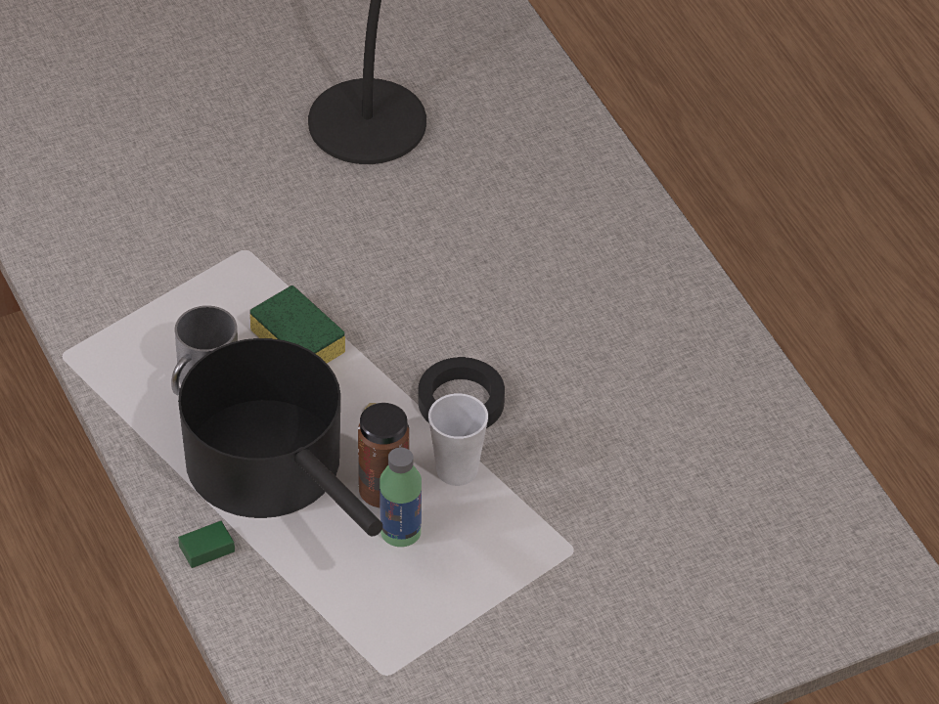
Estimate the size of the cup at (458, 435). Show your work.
Physical size ≈ 11.5 cm
Endpoints: (458, 394), (458, 485)
Apparent size = 485 - 394 = 91 px
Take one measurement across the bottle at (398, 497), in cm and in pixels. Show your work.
Physical size ≈ 4.9 cm
Endpoints: (380, 497), (421, 497)
Apparent size = 421 - 380 = 41 px
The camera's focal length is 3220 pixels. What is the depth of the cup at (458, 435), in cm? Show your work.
Depth = focal length · physical size / apparent size = 3220 · 11.5 / 91 = 406.9 cm
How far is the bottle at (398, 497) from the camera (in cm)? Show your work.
Depth = focal length · physical size / apparent size = 3220 · 4.9 / 41 = 384.8 cm
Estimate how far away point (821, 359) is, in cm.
521.3
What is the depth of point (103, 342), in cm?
417.0
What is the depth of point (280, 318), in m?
4.151
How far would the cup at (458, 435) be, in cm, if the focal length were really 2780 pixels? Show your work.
Depth = focal length · physical size / apparent size = 2780 · 11.5 / 91 = 351.3 cm
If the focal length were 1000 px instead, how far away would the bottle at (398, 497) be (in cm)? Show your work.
Depth = focal length · physical size / apparent size = 1000 · 4.9 / 41 = 119.5 cm
